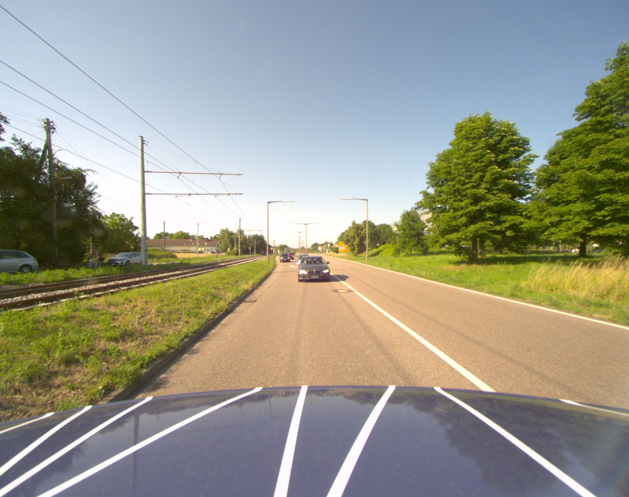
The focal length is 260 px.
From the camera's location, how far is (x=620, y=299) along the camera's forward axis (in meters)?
7.56

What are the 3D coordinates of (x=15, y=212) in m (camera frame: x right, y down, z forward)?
(-20.79, -2.48, 17.29)

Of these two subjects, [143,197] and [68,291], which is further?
[143,197]

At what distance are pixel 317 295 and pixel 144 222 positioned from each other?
53.2ft

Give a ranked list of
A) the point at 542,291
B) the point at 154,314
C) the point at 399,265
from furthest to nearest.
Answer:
the point at 399,265 > the point at 542,291 > the point at 154,314

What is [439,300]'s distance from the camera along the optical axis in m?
8.97

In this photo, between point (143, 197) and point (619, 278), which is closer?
point (619, 278)

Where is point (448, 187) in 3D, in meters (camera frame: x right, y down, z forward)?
(9.72, -4.42, 19.33)

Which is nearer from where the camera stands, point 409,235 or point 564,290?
point 564,290

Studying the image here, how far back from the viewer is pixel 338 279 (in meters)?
15.9

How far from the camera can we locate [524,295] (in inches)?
360

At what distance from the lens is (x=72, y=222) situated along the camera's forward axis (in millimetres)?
20918

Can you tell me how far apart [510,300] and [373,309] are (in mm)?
4580

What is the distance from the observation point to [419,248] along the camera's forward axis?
164 ft

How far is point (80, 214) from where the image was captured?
22.1 meters

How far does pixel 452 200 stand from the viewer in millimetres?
21912

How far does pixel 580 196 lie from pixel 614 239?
2764 mm

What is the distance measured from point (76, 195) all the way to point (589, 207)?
112ft

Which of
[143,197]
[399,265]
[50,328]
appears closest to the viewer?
[50,328]

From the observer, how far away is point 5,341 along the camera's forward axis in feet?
10.5

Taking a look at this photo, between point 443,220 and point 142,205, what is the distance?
72.1 ft

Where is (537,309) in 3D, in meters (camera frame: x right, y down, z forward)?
(6.24, 1.71, 7.44)

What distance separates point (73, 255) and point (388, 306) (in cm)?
2625
